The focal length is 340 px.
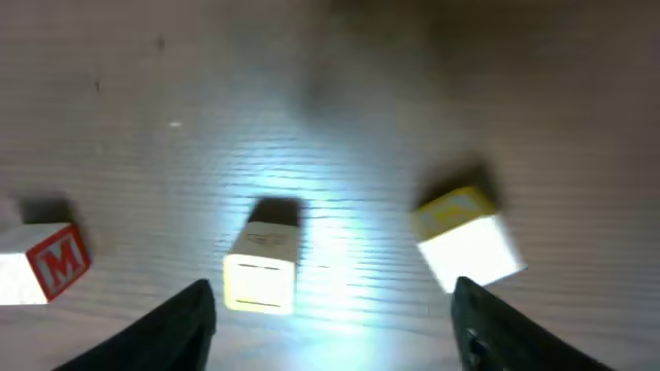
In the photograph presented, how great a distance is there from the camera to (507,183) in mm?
157

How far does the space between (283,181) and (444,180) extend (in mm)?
78

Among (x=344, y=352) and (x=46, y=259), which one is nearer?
(x=46, y=259)

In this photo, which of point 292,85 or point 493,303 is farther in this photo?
point 292,85

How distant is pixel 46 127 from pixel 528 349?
0.209m

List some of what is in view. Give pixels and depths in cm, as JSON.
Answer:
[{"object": "pale cube", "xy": [262, 270], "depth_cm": 14.8}]

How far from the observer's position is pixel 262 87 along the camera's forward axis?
14.8 centimetres

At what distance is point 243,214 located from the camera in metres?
0.172

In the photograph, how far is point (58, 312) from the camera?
206 mm

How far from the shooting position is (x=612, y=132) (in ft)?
0.478

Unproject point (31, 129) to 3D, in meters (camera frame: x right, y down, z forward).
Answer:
(-0.145, -0.027, 0.162)

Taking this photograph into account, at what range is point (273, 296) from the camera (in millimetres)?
152

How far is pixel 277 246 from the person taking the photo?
0.155m

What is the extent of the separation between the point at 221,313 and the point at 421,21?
18.6 cm

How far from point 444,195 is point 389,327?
0.087m

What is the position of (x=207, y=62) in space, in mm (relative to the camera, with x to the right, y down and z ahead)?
(-52, -53, 146)

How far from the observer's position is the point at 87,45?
146 mm

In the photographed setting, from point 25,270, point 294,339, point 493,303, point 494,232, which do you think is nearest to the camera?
point 493,303
